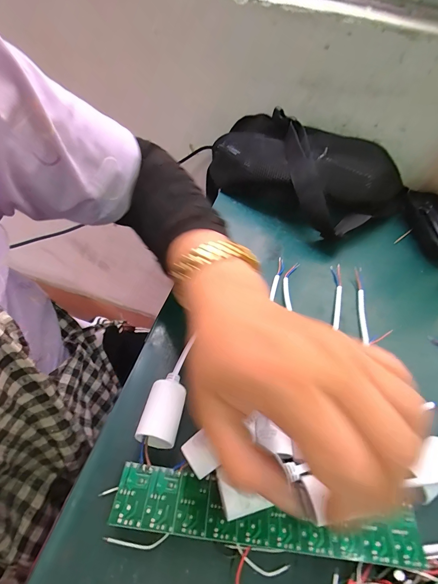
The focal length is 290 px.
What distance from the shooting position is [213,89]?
0.494 meters

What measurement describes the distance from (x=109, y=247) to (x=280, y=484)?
0.855 meters

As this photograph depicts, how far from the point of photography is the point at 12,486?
247mm

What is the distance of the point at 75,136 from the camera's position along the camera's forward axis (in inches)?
8.57

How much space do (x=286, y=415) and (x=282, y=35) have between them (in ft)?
1.481

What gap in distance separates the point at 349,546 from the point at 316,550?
0.069ft

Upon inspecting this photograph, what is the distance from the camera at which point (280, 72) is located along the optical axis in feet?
1.387

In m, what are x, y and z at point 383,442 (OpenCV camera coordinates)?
(0.060, 0.054, 0.106)

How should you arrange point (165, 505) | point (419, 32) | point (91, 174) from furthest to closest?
1. point (419, 32)
2. point (91, 174)
3. point (165, 505)

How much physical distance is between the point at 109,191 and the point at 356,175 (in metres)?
0.310

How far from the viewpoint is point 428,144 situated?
422 mm

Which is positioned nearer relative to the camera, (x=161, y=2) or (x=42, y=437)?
(x=42, y=437)

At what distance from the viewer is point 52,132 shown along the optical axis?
7.90 inches

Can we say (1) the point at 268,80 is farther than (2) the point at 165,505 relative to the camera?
Yes

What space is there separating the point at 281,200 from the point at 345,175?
91 mm

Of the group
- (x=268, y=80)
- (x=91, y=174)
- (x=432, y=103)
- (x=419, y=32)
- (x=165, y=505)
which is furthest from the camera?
(x=268, y=80)

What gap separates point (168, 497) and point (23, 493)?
6.10 inches

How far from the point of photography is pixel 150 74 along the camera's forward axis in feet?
1.657

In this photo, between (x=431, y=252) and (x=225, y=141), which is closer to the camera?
(x=431, y=252)

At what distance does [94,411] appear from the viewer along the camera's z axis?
0.342 m

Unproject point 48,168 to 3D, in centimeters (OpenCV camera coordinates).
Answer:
(-12.3, -8.9, 21.3)

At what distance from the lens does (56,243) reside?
36.43 inches

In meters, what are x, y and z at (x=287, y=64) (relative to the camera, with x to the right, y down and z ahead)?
(0.095, -0.312, 0.403)
